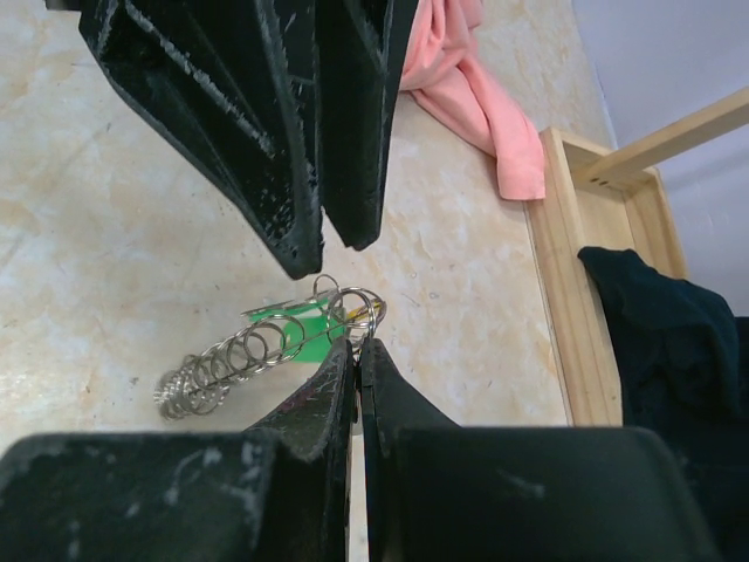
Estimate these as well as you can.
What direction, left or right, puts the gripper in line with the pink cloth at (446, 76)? Right.
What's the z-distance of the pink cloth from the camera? ~42.6 cm.
